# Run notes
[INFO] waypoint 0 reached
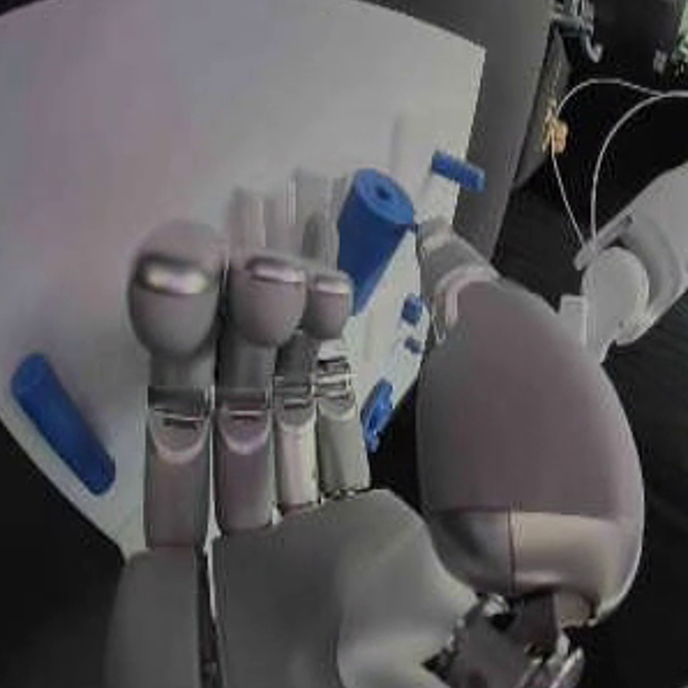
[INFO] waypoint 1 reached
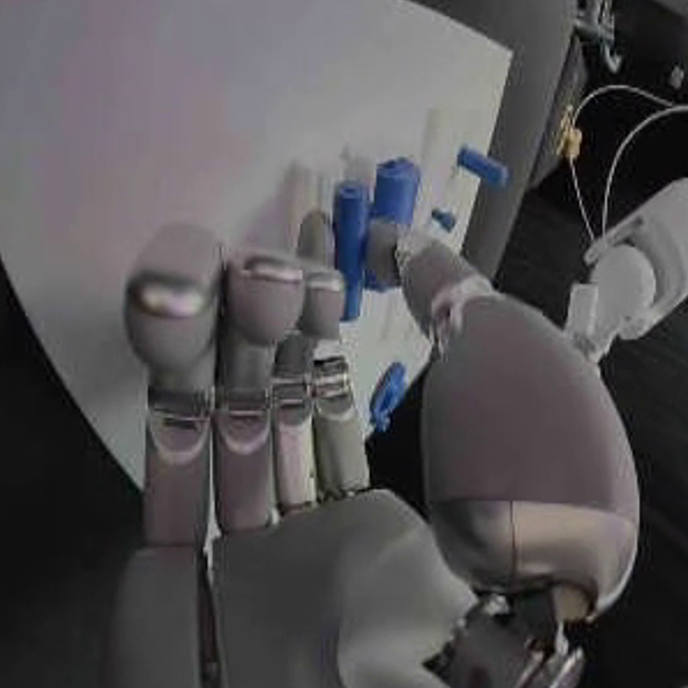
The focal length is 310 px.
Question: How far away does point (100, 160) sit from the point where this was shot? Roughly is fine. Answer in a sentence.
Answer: The depth of point (100, 160) is 7 centimetres.

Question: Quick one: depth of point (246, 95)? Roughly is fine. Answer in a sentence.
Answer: Along the camera's viewing axis, point (246, 95) is 10 centimetres out.

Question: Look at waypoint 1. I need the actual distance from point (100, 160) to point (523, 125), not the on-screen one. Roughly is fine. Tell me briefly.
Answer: Straight-line distance, point (100, 160) to point (523, 125): 50 centimetres.

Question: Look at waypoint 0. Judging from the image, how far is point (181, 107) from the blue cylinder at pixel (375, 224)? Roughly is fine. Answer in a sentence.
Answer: Taking depth into account, point (181, 107) and the blue cylinder at pixel (375, 224) are 9 centimetres apart.

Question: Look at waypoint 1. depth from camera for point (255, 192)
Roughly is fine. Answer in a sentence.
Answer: Point (255, 192) is at a depth of 12 centimetres.

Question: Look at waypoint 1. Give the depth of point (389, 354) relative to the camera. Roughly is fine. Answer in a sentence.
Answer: The distance from the camera to point (389, 354) is 33 centimetres.

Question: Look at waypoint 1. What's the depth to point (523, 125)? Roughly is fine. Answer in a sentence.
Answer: The camera sees point (523, 125) at a depth of 37 centimetres.

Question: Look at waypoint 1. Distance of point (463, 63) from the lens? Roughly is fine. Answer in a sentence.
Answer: Point (463, 63) is at a depth of 18 centimetres.

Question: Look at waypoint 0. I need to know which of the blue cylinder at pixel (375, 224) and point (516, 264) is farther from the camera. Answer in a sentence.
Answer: Given the blue cylinder at pixel (375, 224) and point (516, 264), the farther one from the lens is point (516, 264).

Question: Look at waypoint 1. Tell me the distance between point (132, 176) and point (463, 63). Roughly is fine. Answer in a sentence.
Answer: The vector from point (132, 176) to point (463, 63) has a length of 22 centimetres.

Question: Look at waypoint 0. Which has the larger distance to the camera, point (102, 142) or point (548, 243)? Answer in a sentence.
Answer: Of the pair point (102, 142) and point (548, 243), the one farther out is point (548, 243).

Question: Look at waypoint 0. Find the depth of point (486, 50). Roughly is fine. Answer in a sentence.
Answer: The estimated depth of point (486, 50) from the camera is 24 centimetres.

